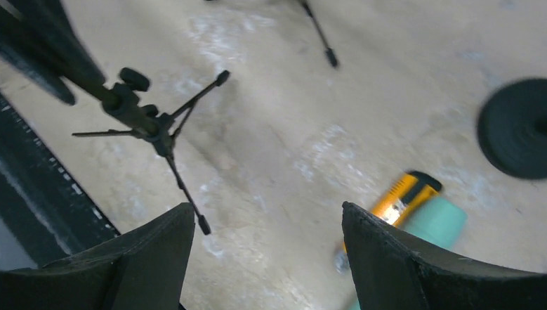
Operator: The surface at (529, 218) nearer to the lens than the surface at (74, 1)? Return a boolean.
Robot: true
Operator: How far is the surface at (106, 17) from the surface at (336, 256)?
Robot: 17.5in
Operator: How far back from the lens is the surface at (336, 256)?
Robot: 13.7in
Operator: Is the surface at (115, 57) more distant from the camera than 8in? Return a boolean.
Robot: true
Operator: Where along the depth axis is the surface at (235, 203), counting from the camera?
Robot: 14.8in
